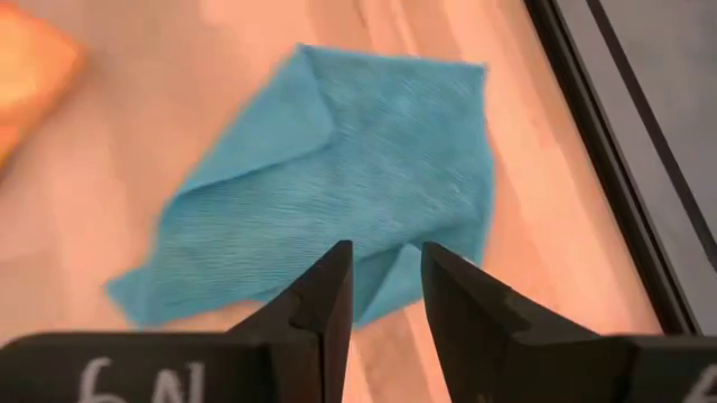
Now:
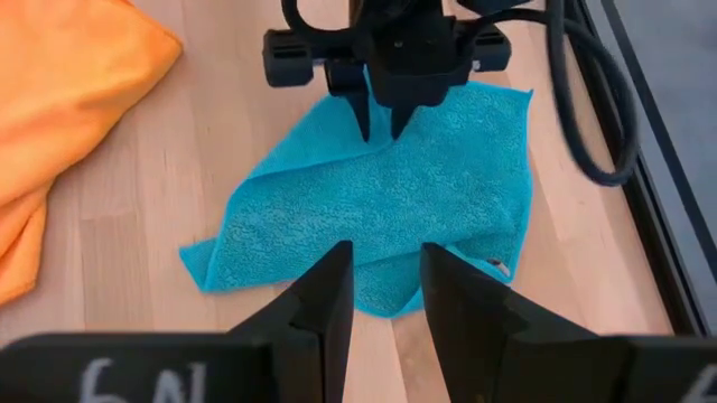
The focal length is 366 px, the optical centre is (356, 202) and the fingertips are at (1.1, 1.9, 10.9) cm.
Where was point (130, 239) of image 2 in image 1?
[46, 278]
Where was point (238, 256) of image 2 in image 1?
[172, 284]
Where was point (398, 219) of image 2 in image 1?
[350, 222]
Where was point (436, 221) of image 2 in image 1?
[392, 219]
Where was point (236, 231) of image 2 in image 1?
[168, 256]
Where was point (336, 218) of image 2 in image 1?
[280, 228]
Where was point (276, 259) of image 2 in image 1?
[214, 282]
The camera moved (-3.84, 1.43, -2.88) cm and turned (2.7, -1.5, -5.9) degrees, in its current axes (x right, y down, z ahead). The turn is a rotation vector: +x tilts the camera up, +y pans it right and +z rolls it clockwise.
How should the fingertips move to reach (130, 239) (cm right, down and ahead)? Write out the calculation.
Match in image 1: (46, 278)
Lens distortion: small
Without the rotation = (46, 278) rotated by (-2.7, 1.5, 5.9) degrees = (53, 263)
Parallax in x = 53 − 130 = -77 px
Pixels from centre = 53 − 356 = -303 px
Depth = (focal length × move right − pixels from centre × move ahead) ÷ parallax = (366 × (-3.84) − (-303) × (-2.88)) ÷ (-77) = (-1405.44 − 872.64) ÷ (-77) = -2278.08 ÷ (-77) = 29.6 cm
Right of the camera = (x − centre x) × depth ÷ focal length = (130 − 356) × 29.6 ÷ 366 = -18.3 cm
Down from the camera = (y − centre y) × depth ÷ focal length = (239 − 202) × 29.6 ÷ 366 = 3.0 cm
From the fingertips = (right, down, depth) − fingertips = (-18.3, 3.0, 29.6) − (1.1, 1.9, 10.9) = (-19.4, 1.1, 18.7) cm
Between the fingers? no
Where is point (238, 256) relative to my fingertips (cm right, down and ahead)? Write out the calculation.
Match in image 1: (172, 284)
Lens distortion: small
Without the rotation = (172, 284) rotated by (-2.7, 1.5, 5.9) degrees = (174, 282)
Parallax in x = 174 − 238 = -64 px
Pixels from centre = 174 − 356 = -182 px
Depth = (focal length × move right − pixels from centre × move ahead) ÷ parallax = (366 × (-3.84) − (-182) × (-2.88)) ÷ (-64) = (-1405.44 − 524.16) ÷ (-64) = -1929.6 ÷ (-64) = 30.1 cm
Right of the camera = (x − centre x) × depth ÷ focal length = (238 − 356) × 30.1 ÷ 366 = -9.7 cm
Down from the camera = (y − centre y) × depth ÷ focal length = (256 − 202) × 30.1 ÷ 366 = 4.4 cm
From the fingertips = (right, down, depth) − fingertips = (-9.7, 4.4, 30.1) − (1.1, 1.9, 10.9) = (-10.8, 2.5, 19.2) cm
Between the fingers? no
